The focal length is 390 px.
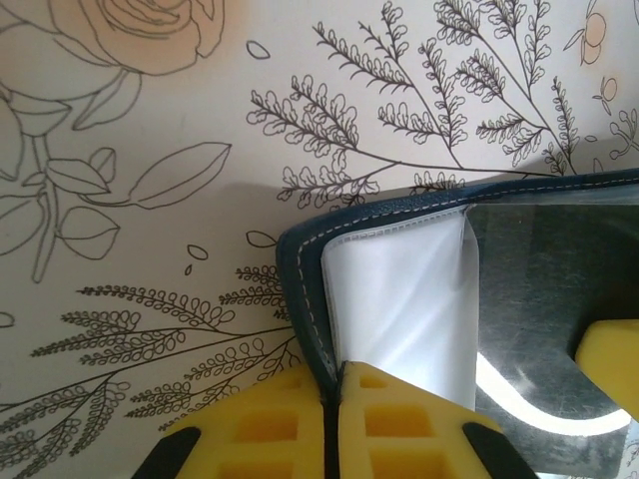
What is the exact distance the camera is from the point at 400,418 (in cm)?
7.0

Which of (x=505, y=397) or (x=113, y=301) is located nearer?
(x=113, y=301)

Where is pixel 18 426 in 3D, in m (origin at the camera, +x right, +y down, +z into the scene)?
(-0.056, 0.034, 0.071)

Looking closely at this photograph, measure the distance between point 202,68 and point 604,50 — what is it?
12.0 centimetres

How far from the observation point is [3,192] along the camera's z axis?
0.202 ft

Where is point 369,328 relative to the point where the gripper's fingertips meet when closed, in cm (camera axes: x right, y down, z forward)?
(1.0, -1.2, 0.3)

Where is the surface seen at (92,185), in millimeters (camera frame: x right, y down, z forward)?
(-40, -10, 67)

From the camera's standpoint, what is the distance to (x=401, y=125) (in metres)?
0.091

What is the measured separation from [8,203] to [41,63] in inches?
0.89

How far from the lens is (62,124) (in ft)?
0.206

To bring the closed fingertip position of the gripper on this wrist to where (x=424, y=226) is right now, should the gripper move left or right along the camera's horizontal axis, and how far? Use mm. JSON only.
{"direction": "right", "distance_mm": 24}

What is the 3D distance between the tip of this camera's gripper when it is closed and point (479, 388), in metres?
0.055

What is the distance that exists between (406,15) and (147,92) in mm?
57

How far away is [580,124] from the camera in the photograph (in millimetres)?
120

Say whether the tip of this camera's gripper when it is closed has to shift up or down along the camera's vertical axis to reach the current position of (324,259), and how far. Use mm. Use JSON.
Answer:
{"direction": "up", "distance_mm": 30}

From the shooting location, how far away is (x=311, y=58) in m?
0.078

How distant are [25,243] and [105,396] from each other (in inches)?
1.32

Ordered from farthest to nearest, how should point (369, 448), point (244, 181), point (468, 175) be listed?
point (468, 175)
point (244, 181)
point (369, 448)

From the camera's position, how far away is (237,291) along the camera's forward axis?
84mm

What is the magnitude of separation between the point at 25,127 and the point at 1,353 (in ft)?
0.128

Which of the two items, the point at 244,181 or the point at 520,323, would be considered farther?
the point at 520,323

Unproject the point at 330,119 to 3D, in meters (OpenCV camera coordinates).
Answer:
(0.002, -0.026, 0.083)

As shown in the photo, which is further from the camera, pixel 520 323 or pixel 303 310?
pixel 520 323

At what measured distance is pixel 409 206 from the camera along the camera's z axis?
9.5cm

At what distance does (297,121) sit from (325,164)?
1.1 cm

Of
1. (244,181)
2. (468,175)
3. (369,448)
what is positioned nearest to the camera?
(369,448)

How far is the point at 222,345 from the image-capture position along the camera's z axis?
85mm
